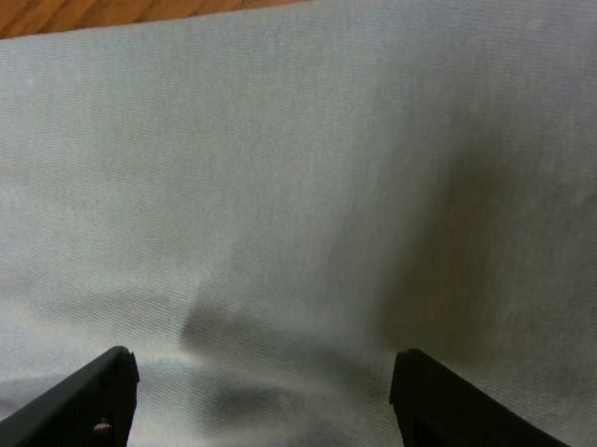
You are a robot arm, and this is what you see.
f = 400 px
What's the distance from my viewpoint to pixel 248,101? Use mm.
The camera is 107 millimeters from pixel 248,101.

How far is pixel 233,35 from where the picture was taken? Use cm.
It's 10.5 centimeters away.

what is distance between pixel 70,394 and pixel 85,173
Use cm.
8.0 centimeters

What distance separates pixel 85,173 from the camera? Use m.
About 0.124 meters.

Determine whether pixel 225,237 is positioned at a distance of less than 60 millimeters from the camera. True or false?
False

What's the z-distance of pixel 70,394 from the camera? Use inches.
Pixel 70,394 sits about 2.5 inches away.

